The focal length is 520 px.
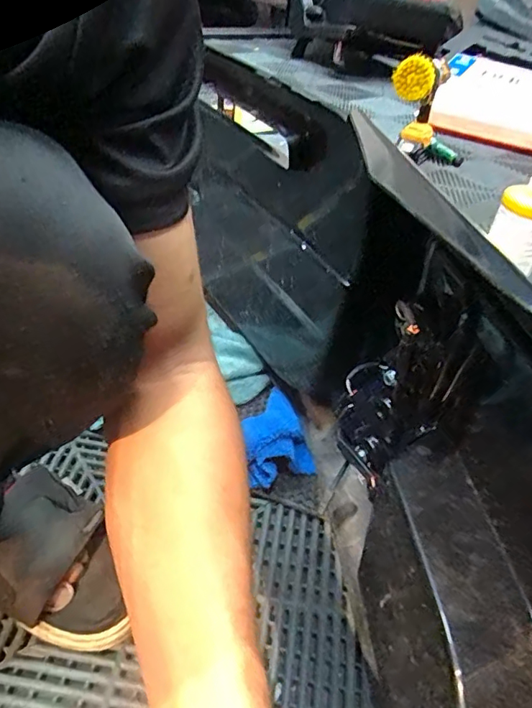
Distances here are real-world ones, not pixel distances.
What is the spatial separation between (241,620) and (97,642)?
0.241m

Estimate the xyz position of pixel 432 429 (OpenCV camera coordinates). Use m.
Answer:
(0.114, 0.052, 0.357)

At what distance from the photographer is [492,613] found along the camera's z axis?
27.5 cm

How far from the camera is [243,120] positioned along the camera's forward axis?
527 mm

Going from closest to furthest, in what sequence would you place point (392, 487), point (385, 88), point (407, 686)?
point (407, 686) < point (392, 487) < point (385, 88)

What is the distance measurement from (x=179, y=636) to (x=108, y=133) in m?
0.234

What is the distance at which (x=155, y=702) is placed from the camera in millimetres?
244

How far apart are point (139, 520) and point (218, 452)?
0.182ft

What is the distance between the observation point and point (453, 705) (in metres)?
0.259

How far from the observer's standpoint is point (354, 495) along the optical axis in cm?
56.2

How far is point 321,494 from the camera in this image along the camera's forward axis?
0.571m

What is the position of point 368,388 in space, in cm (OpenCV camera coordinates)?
(8.1, 2.8, 41.3)

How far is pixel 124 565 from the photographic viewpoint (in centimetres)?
27.5

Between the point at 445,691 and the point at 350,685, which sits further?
the point at 350,685

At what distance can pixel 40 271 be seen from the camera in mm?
174

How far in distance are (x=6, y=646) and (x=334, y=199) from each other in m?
0.478

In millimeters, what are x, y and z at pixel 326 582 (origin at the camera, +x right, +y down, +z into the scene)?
(59, 221, 503)

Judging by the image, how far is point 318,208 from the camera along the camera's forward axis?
1.643 ft

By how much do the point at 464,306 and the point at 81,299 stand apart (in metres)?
0.208

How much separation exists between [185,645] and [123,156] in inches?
9.02

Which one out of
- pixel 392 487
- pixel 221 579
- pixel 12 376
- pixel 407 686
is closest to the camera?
pixel 12 376

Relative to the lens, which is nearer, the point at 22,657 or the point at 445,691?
the point at 445,691

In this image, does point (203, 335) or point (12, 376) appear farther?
point (203, 335)
